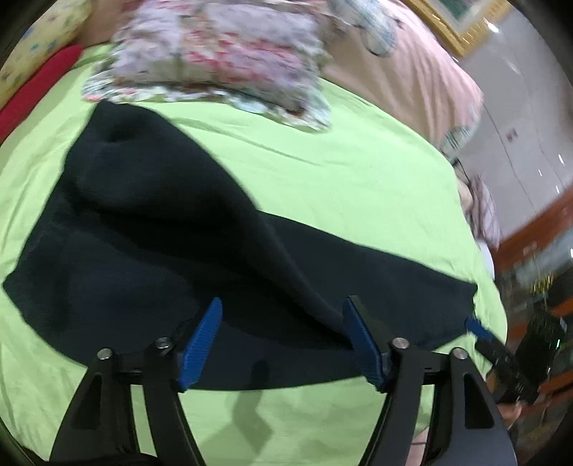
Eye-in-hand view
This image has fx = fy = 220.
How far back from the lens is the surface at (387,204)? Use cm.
approx. 36.8 centimetres
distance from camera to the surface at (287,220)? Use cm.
approx. 26.0 centimetres
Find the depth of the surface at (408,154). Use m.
approx. 0.493 metres
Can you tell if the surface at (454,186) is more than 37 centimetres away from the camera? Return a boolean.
true
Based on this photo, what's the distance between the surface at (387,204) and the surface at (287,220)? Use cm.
approx. 21.9 centimetres
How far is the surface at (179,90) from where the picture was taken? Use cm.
approx. 27.8 centimetres
